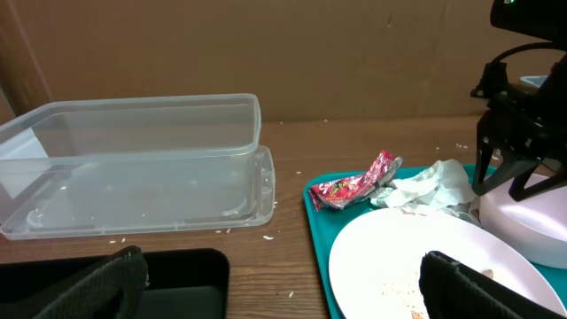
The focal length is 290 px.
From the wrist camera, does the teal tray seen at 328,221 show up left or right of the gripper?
Easy: right.

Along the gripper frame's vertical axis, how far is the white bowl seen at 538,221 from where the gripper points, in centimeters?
In the end effector's frame, the vertical correction needed to align with the white bowl seen at 538,221 is 14.3 centimeters down.

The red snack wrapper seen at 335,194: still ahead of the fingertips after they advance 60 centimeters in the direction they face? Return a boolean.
false

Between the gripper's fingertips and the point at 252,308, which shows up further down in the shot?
The point at 252,308 is further down in the shot.

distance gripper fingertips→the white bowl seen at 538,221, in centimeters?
39.3 centimeters, roughly.

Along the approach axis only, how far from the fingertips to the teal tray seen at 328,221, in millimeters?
Around 209 millimeters forward.

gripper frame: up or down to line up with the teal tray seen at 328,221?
For pointing at the teal tray seen at 328,221, the required vertical shift in the gripper's own frame is down.

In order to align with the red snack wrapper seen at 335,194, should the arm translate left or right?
Right, no doubt.

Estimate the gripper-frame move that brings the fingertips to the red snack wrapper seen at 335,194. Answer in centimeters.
Go 6.5 centimeters right, 12.7 centimeters down and 23.8 centimeters forward.

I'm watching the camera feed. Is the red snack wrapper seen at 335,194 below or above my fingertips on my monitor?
In the frame, the red snack wrapper seen at 335,194 is above the fingertips.

